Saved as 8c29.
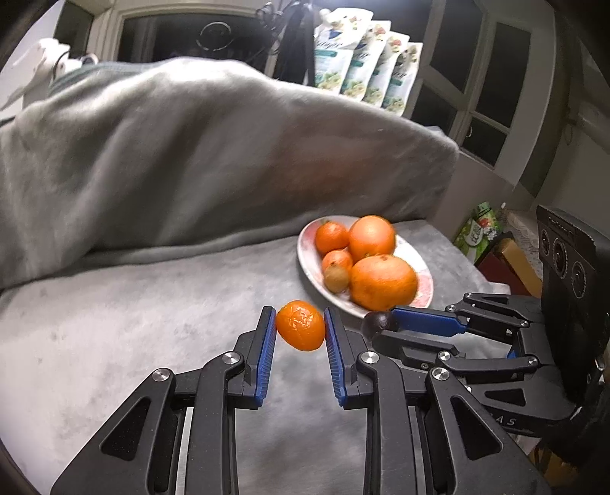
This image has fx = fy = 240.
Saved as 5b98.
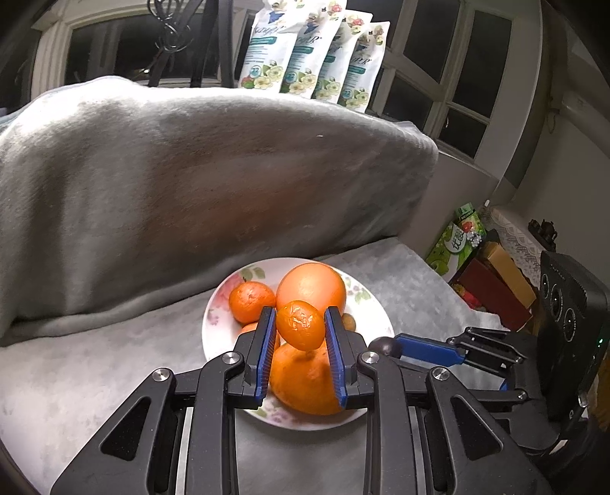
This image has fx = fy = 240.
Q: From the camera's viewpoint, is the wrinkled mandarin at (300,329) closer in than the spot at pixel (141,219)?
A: Yep
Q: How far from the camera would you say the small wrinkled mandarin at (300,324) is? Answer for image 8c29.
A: It's 110 mm away.
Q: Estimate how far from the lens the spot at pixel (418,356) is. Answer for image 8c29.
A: That's 112 mm.
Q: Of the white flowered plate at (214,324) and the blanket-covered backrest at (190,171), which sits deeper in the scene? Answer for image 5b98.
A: I'd go with the white flowered plate.
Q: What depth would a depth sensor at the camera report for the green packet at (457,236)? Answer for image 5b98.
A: I'd say 598 mm.
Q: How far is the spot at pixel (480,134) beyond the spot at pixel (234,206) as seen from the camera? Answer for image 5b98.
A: 961 mm, approximately.
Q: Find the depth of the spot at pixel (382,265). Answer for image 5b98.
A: 335 mm.
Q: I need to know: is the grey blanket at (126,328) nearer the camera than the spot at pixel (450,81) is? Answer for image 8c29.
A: Yep
